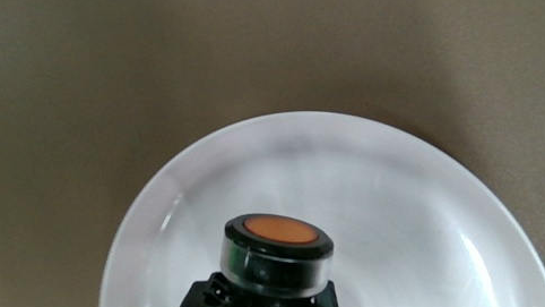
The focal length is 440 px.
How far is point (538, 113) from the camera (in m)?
0.17
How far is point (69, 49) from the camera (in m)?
0.21
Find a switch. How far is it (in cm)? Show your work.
Location: (274, 253)
Edge pixels: (221, 249), (329, 263)
Span in the image = sqrt((329 - 221)**2 + (263 - 249)**2) = 109 px
Actual span ~ 3.3 cm
Distance from the camera = focal length * actual span / span in the image = 440 * 3.3 / 109 = 13.3 cm
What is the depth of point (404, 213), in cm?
17.3
